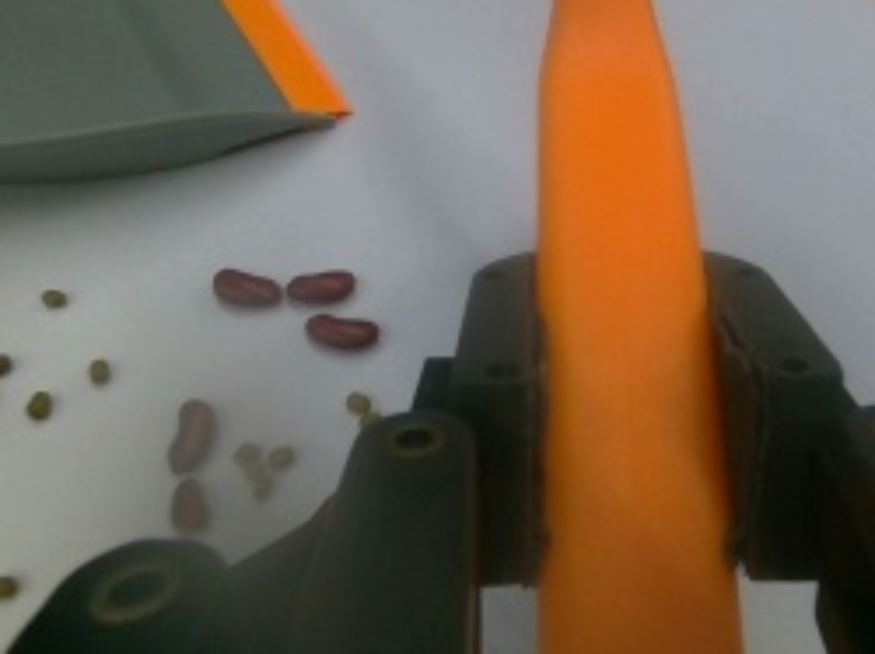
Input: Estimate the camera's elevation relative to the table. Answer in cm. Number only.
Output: 16.1
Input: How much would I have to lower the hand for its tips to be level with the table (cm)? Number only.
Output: 6.5
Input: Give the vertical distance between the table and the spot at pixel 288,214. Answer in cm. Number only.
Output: 0.0
